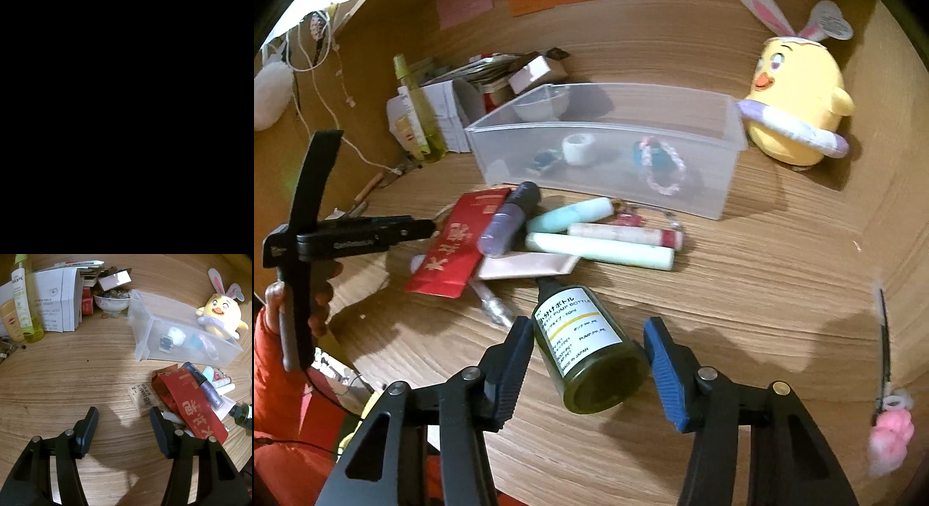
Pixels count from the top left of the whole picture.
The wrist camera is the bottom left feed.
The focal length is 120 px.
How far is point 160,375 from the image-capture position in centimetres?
14.3

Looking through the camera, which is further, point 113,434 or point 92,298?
point 92,298

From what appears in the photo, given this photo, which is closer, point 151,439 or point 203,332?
point 151,439

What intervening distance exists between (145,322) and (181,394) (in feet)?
0.330

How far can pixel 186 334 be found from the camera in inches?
5.75

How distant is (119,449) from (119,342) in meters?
0.171

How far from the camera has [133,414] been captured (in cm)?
13.4

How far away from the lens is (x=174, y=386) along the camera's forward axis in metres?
0.131

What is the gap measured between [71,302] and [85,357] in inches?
4.17

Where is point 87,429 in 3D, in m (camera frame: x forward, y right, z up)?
(0.082, -0.029, -0.038)

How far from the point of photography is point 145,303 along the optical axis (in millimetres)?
240

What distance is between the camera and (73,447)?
0.215 feet

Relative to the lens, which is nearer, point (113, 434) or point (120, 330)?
point (113, 434)

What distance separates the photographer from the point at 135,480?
0.088 metres

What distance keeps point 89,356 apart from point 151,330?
0.101 metres

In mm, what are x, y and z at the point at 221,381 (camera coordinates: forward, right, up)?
(176, 184, -4)

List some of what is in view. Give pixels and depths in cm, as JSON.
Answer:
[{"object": "tan eraser", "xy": [144, 398], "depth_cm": 14.5}]

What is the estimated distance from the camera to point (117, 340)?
21.2cm
